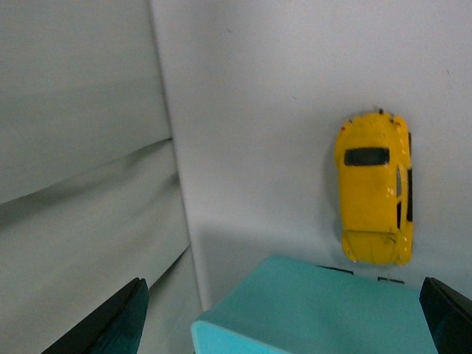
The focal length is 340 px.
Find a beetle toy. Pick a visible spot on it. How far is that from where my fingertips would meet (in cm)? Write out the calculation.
Where the fingertips would meet: pixel (277, 280), depth ≈ 10.2 cm
Beetle toy: pixel (374, 189), depth ≈ 20.3 cm
Ahead = object depth - fingertip depth = 20.3 - 10.2 = 10.1 cm
Right of the fingertips ≈ 6.7 cm
Down from the fingertips ≈ -3.3 cm
Straight-line distance = sqrt(ahead^2 + right^2 + down^2) = sqrt(10.1^2 + 6.7^2 + (-3.3)^2) = 12.6 cm
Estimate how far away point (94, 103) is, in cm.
21.5
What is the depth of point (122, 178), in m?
0.255
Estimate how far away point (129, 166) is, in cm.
26.2
